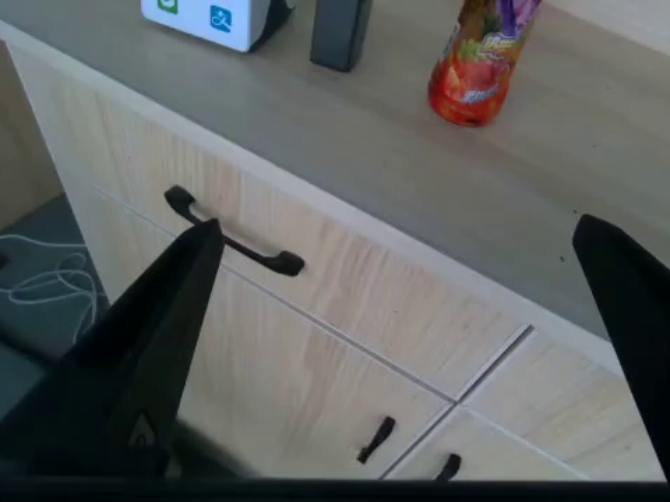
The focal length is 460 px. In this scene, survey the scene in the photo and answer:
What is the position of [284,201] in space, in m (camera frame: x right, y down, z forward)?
(-0.037, -0.037, 0.342)

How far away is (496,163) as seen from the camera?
363 millimetres

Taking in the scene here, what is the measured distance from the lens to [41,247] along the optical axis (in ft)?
4.719

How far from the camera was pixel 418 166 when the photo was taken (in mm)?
348

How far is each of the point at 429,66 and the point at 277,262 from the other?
0.239m

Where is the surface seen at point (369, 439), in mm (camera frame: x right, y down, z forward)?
(42, 228, 548)

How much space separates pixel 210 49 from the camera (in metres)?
0.400

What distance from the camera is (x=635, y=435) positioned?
0.337 metres

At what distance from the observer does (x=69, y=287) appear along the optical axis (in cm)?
138.0

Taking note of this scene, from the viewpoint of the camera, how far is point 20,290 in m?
1.362

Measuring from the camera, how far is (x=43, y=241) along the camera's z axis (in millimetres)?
1448

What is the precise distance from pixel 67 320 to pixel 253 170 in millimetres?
1230

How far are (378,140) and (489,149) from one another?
94 mm

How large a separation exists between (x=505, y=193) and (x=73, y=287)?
4.504 feet
